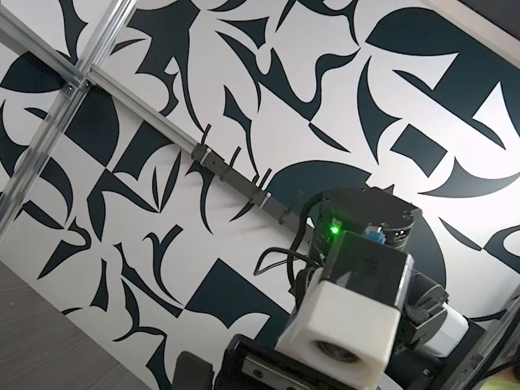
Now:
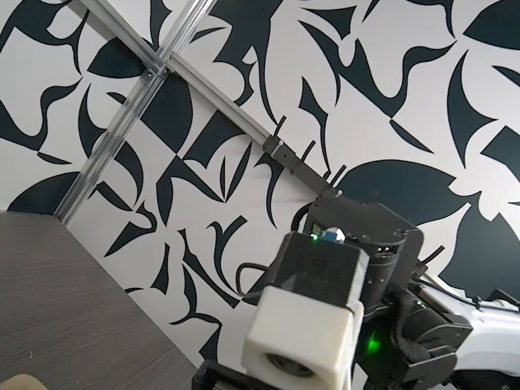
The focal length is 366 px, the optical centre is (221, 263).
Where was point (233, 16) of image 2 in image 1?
[152, 28]
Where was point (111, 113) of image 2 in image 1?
[32, 129]
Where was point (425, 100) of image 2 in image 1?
[338, 103]
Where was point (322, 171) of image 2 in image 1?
[250, 175]
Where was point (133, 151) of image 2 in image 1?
[60, 167]
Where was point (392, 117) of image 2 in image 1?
[310, 120]
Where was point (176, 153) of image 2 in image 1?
[105, 166]
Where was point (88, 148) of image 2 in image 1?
[9, 166]
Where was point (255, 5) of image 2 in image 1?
[172, 16]
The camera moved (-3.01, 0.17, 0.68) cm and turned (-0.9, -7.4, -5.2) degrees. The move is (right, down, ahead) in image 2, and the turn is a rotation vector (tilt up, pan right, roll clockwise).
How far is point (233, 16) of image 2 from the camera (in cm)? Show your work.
In image 1: (152, 28)
Lens distortion: small, but non-square pixels can throw off triangulation
Depth ≈ 80.8 cm
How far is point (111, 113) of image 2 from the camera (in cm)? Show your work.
In image 1: (32, 129)
Lens distortion: small, but non-square pixels can throw off triangulation
Depth ≈ 85.3 cm
